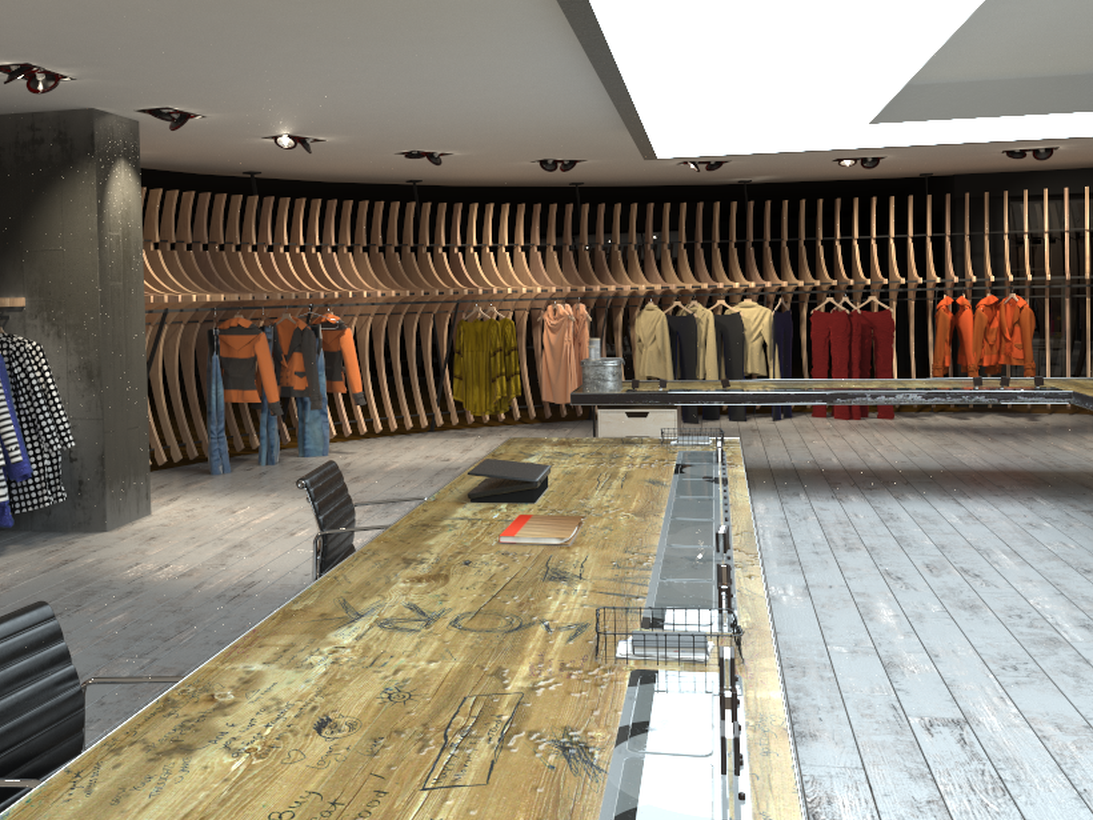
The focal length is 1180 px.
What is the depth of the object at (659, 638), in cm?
247.5
